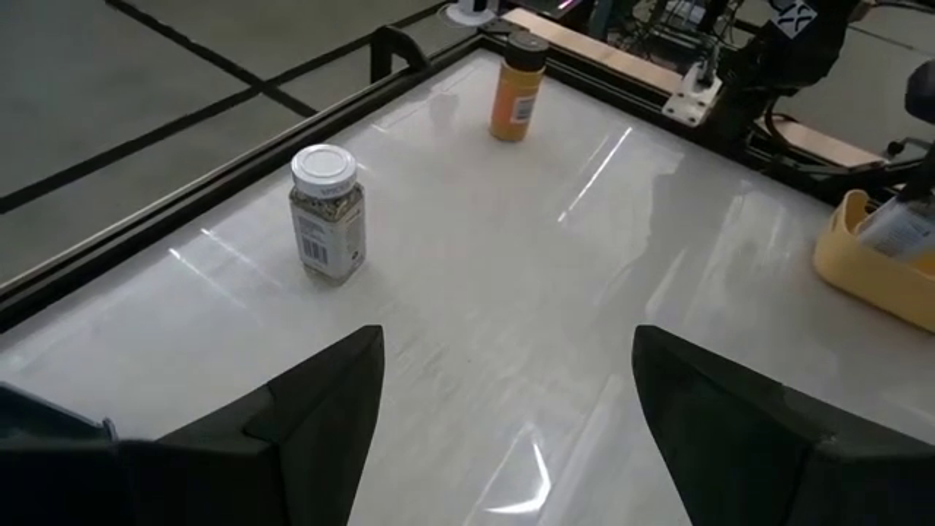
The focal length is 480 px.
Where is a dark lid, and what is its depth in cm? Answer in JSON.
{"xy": [526, 51], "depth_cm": 48.9}
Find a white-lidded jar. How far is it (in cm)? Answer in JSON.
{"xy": [325, 212], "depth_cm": 33.4}
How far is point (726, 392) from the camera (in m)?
0.074
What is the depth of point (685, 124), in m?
0.619
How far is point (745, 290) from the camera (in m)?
0.464
